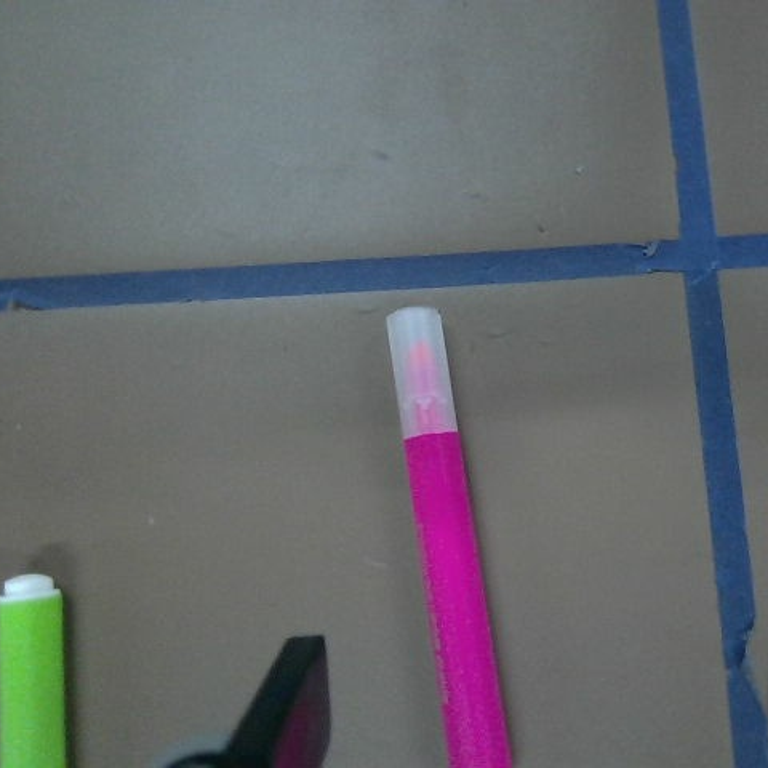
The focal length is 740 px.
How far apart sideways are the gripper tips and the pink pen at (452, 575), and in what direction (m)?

0.022 to the left

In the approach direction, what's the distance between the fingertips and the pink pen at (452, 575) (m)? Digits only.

0.038

